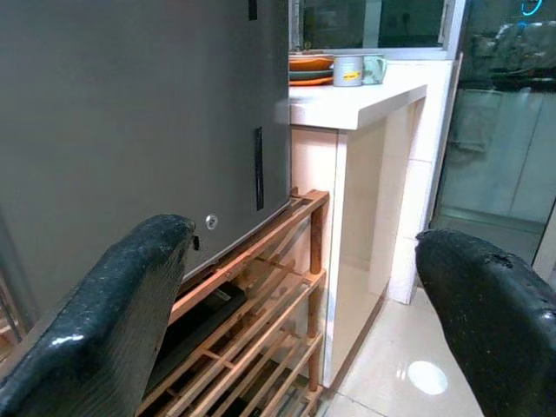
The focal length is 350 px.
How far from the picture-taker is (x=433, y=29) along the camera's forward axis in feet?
3.544

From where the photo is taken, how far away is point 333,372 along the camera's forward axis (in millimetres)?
884

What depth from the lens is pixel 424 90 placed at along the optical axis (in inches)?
37.30

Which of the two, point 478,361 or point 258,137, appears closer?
point 478,361

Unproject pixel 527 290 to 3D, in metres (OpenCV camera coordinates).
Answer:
(0.047, 0.016, 0.066)

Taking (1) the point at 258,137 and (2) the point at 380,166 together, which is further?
(2) the point at 380,166

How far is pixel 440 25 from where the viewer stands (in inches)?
41.93

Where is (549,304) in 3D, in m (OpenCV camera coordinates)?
(0.049, 0.018, 0.063)

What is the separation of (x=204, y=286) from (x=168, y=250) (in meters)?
0.380

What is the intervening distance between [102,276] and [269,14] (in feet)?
1.568

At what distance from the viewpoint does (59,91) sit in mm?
271

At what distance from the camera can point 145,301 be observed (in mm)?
67

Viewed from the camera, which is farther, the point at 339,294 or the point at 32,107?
the point at 339,294

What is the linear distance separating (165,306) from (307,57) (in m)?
0.988

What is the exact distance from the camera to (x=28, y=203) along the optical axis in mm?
272

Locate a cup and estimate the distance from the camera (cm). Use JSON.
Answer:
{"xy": [347, 70], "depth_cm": 92.4}

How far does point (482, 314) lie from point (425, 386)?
1.041 m

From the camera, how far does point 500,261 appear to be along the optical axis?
0.072 m
